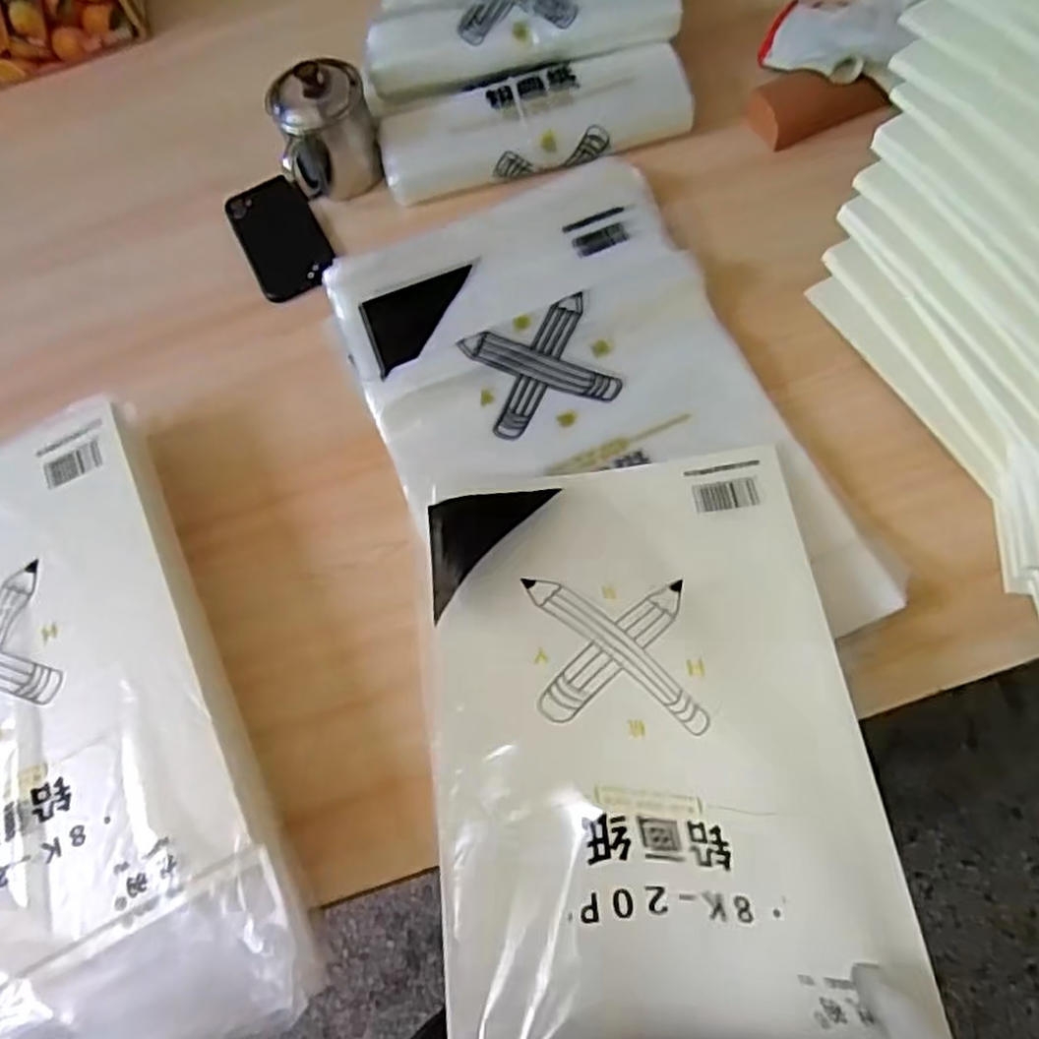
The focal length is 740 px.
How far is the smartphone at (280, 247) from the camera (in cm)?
73.2
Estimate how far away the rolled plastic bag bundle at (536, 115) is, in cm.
71.4
